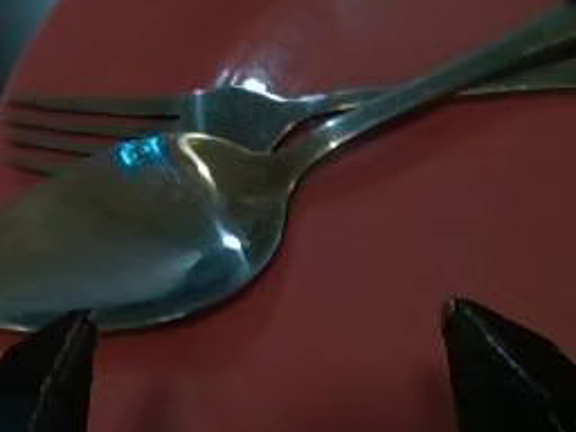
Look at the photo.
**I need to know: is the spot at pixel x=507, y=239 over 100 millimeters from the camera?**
Yep.

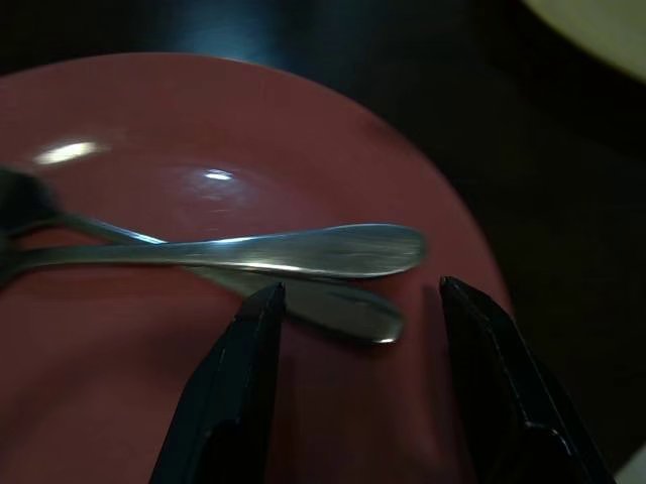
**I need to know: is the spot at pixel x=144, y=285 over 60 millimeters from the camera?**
Yep.

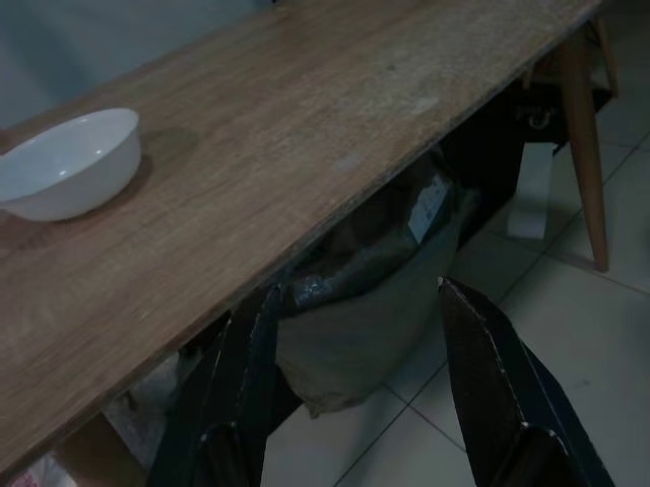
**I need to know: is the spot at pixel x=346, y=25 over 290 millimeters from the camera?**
Yep.

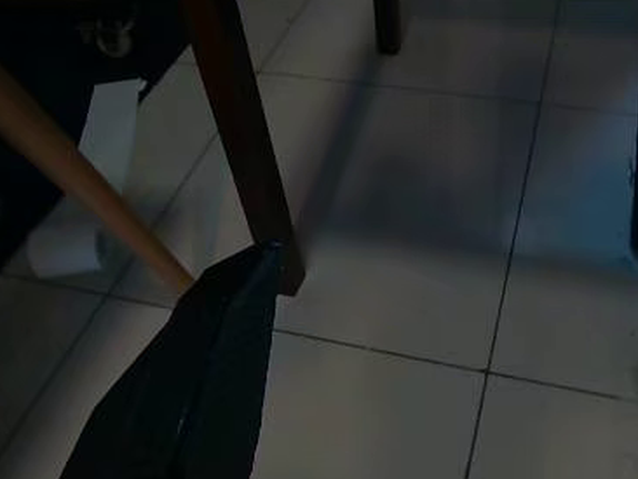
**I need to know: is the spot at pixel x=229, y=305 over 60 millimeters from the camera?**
Yep.

